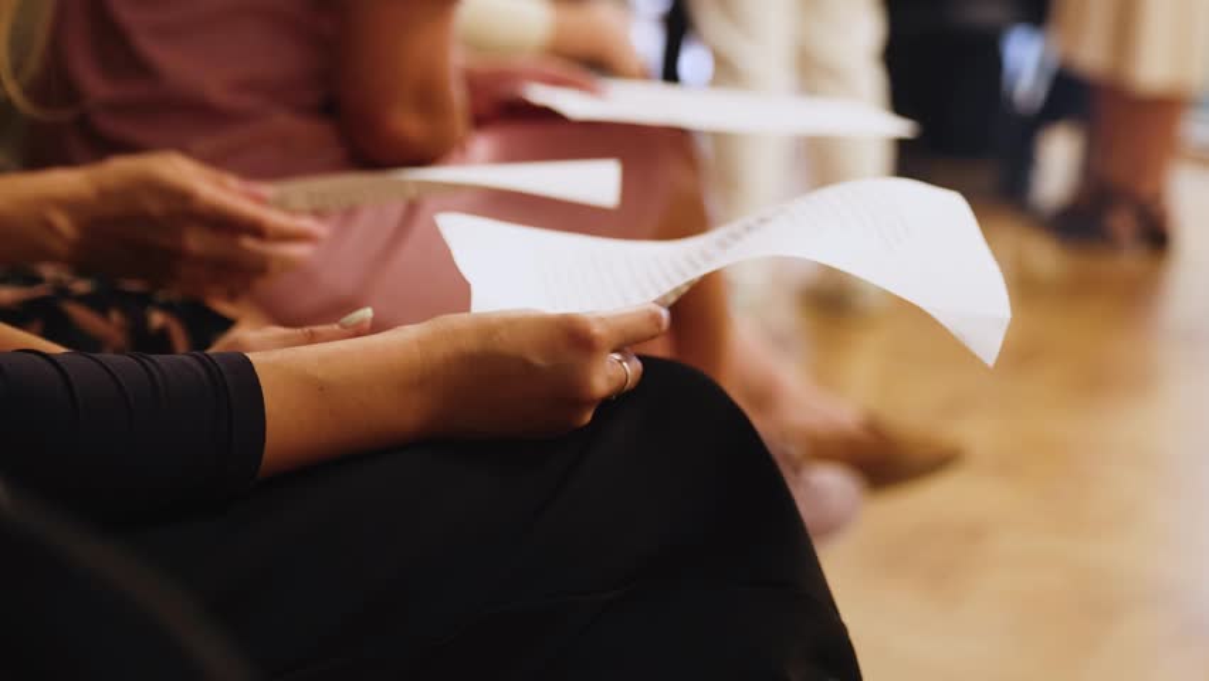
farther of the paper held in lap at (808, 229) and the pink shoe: the pink shoe
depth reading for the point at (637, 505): 817 mm
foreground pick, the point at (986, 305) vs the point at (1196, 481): the point at (986, 305)
